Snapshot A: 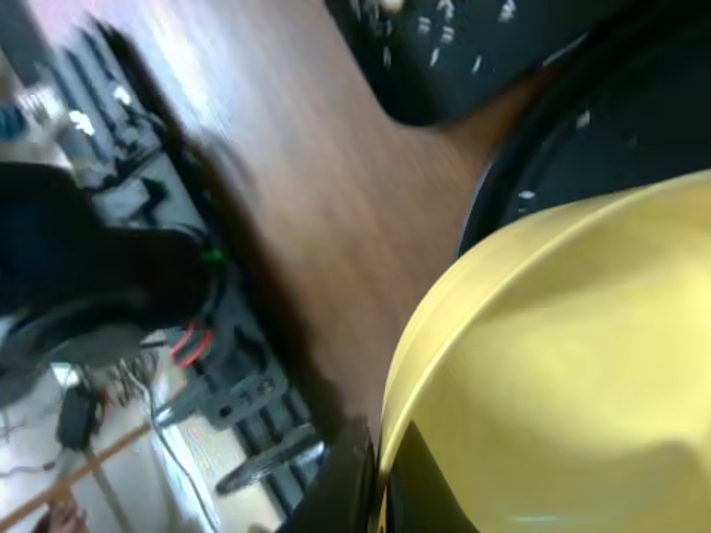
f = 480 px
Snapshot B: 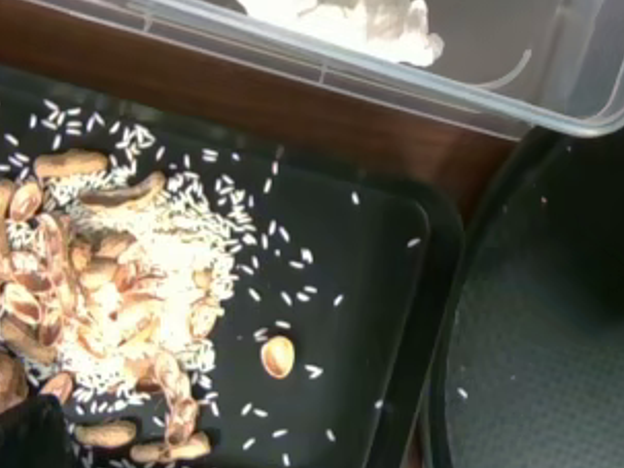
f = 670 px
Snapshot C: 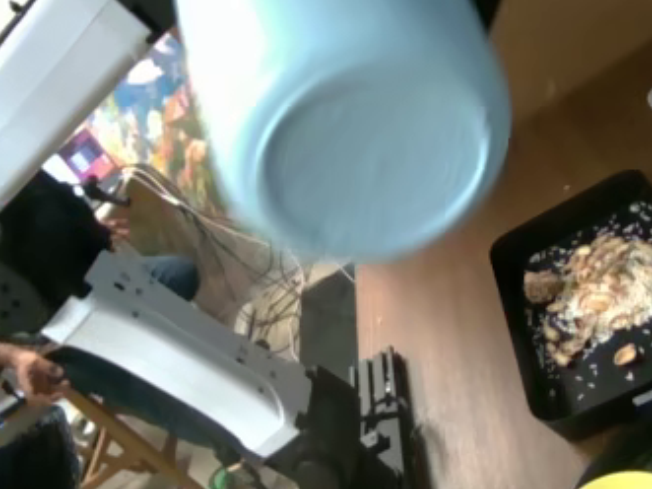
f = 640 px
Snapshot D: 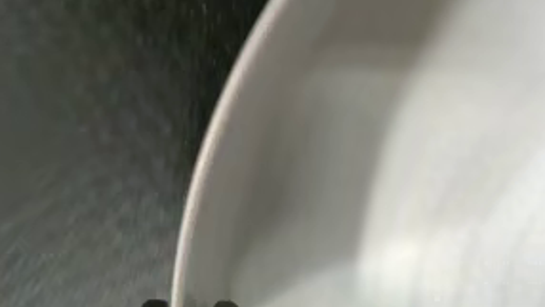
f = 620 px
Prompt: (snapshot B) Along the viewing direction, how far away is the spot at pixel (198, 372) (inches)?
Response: ~13.3 inches

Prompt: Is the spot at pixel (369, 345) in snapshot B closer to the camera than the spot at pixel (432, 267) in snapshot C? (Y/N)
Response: Y

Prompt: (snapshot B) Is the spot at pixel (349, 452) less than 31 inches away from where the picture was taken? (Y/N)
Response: Y

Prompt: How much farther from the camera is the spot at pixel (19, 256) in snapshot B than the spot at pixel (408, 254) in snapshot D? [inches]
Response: 8.5 inches

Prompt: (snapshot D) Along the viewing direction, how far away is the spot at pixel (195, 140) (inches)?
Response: ~4.4 inches

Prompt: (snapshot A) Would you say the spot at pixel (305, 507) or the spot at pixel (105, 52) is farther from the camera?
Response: the spot at pixel (105, 52)

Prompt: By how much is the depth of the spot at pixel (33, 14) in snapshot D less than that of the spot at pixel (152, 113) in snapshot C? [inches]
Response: 100.9 inches

